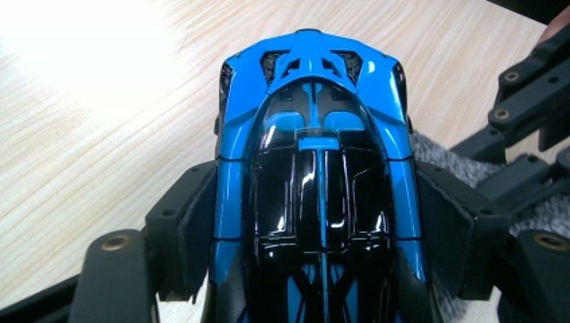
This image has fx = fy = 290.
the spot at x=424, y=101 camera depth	27.3 cm
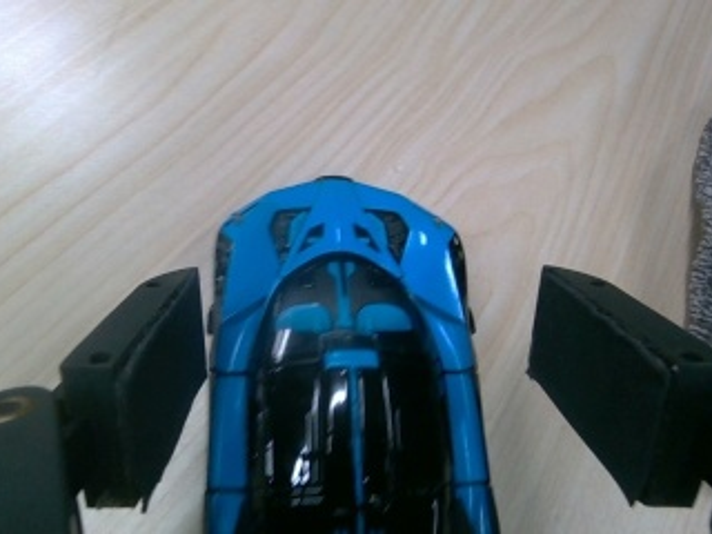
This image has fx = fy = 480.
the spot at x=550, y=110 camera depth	19.5 cm
